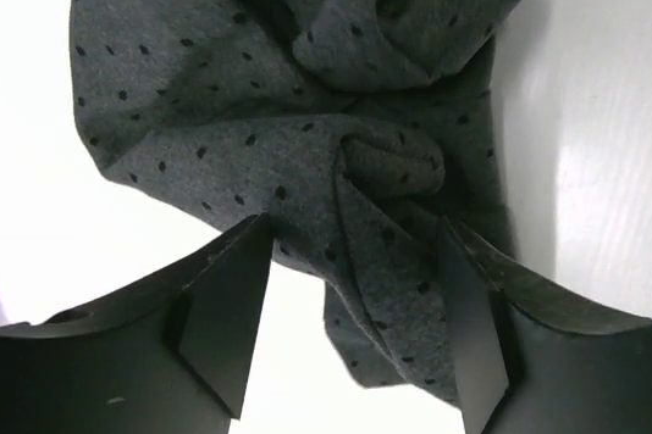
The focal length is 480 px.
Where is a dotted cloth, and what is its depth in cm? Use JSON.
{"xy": [282, 31], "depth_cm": 16.5}
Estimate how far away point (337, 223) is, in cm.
14.5
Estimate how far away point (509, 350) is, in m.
0.071
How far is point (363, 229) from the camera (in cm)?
14.8
